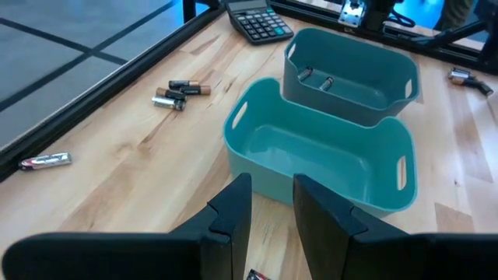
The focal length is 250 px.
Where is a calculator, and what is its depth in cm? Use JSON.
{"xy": [254, 19], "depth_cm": 58.2}
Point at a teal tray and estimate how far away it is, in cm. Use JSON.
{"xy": [288, 139], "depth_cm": 37.0}
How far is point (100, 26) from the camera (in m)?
2.07
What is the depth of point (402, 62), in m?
0.42
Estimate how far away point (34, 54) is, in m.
1.72
